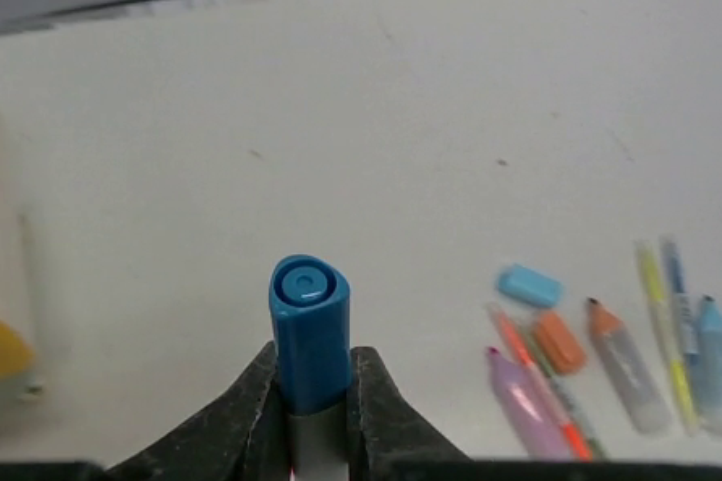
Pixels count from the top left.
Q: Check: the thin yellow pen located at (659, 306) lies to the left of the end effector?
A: no
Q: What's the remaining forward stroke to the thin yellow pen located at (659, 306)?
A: Looks like 21.8 cm.
